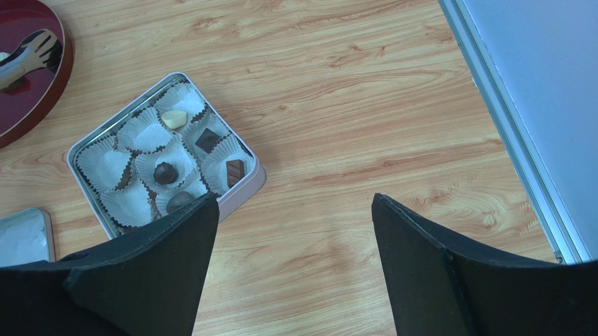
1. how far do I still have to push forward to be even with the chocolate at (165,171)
Roughly 15.5 centimetres.
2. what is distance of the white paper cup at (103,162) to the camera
Approximately 39.0 centimetres.
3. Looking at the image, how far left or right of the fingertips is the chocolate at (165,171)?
Roughly 16.4 centimetres to the left for the chocolate at (165,171).
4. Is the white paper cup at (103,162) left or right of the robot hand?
I'm going with left.
